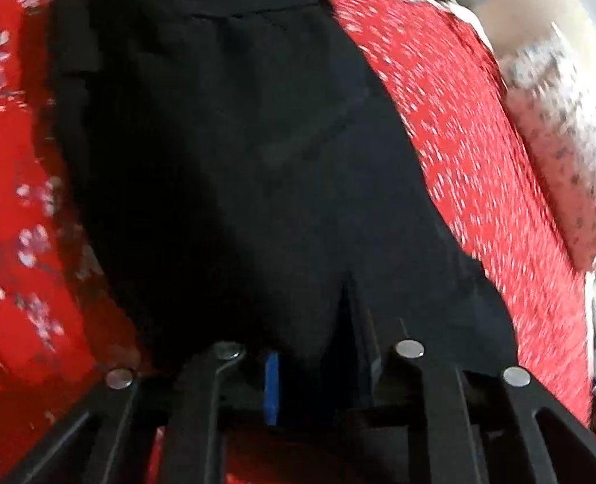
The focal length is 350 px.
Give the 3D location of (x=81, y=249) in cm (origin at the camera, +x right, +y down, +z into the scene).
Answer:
(-7.2, 0.5, 10.2)

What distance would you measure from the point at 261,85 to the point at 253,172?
4.2 cm

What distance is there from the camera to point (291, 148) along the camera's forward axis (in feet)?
0.433

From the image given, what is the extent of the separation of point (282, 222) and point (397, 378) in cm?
6.0

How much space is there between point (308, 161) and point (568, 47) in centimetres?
160.9

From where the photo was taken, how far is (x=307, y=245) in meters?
0.120

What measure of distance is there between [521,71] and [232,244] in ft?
4.605

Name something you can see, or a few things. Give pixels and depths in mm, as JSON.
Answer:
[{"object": "black pants", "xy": [227, 143], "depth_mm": 104}]

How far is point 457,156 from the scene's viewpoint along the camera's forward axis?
0.389m

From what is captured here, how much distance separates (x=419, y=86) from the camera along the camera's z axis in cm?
37.7

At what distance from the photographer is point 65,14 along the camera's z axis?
0.086m

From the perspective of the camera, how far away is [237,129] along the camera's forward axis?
111 mm

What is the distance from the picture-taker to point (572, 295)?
80.7 centimetres

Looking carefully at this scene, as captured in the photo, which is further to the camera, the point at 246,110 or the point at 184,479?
the point at 246,110

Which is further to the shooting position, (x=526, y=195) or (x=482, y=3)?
(x=482, y=3)

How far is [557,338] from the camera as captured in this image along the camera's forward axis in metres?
0.531

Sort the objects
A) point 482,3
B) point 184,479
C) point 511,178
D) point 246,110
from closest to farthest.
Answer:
point 184,479 < point 246,110 < point 511,178 < point 482,3

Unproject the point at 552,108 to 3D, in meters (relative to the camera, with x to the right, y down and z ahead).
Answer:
(0.739, -0.368, 0.776)
